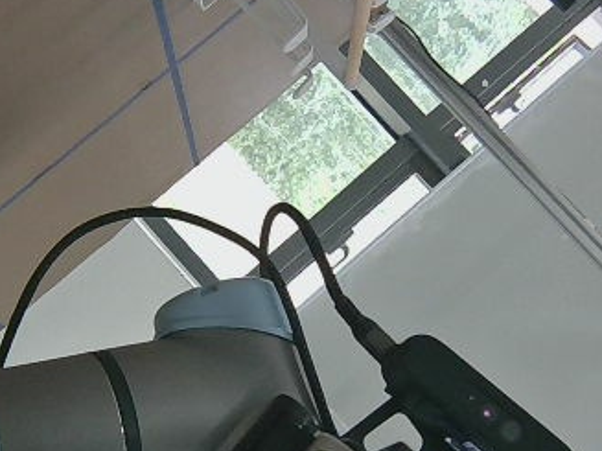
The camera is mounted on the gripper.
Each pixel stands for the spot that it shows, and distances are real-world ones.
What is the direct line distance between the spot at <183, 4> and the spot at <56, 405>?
57.1 cm

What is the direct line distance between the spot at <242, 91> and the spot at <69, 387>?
87.9 cm

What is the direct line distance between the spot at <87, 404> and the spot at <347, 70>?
51.7 cm

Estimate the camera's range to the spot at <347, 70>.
85.0 cm

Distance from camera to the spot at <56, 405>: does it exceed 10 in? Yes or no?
yes

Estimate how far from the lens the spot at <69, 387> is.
41.8 cm

